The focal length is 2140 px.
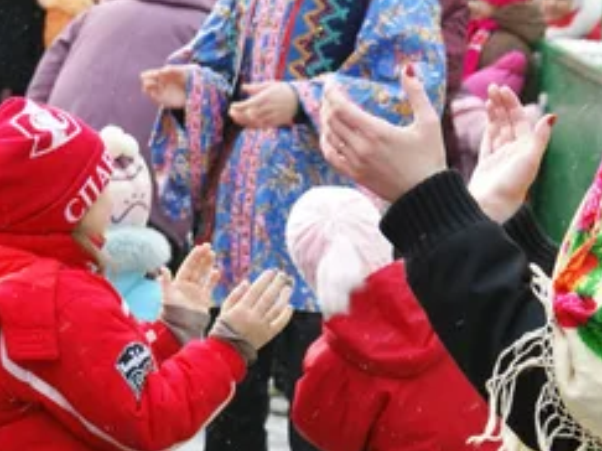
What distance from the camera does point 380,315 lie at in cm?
479

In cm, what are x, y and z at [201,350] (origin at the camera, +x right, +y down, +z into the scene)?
(-21, 27, 456)

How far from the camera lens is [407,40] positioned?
5819mm

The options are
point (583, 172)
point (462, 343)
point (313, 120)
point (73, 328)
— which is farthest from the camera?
point (583, 172)

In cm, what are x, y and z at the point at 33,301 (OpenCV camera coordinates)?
(-55, 15, 436)

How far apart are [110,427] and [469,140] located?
4360 millimetres

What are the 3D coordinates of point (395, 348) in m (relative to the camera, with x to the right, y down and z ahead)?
(0.21, 0.27, 4.78)

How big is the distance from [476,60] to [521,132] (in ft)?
19.3

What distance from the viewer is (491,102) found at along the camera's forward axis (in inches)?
143

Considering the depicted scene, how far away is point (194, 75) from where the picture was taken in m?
6.06

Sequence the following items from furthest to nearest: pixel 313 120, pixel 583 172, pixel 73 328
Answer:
pixel 583 172, pixel 313 120, pixel 73 328

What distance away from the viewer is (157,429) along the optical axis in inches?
174

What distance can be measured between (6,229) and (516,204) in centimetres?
136

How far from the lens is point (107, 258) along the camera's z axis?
5.11 m

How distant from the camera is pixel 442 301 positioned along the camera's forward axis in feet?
9.38

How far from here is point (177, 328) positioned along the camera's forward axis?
4.91 m

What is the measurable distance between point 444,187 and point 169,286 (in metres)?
2.13

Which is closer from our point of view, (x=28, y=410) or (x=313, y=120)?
(x=28, y=410)

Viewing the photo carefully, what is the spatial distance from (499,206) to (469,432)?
4.60ft

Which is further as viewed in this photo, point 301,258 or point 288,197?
point 288,197

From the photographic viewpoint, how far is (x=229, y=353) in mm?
4571

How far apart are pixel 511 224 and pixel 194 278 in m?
1.57

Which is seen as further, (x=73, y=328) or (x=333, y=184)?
(x=333, y=184)
